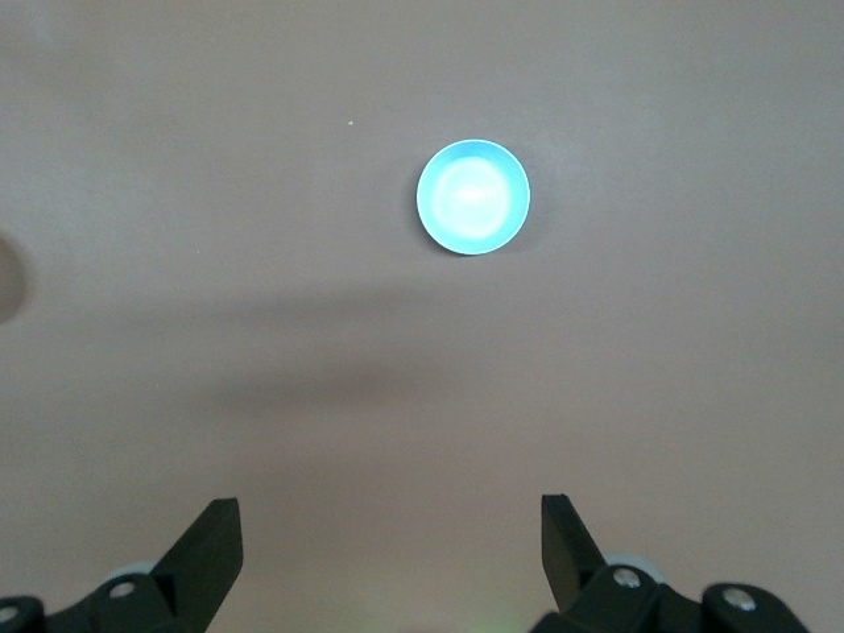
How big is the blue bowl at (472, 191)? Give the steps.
Real size ≈ 12.4 cm
Opposite edges: (473, 140), (473, 253)
Apparent size = 253 - 140 = 113 px
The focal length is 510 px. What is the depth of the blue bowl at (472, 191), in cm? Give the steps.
Depth = focal length · real size / apparent size = 510 · 12.4 / 113 = 56.0 cm
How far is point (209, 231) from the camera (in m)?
0.601
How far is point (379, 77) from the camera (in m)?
0.564
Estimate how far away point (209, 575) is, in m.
0.127
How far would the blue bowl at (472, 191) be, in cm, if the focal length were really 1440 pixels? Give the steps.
Depth = focal length · real size / apparent size = 1440 · 12.4 / 113 = 158.0 cm
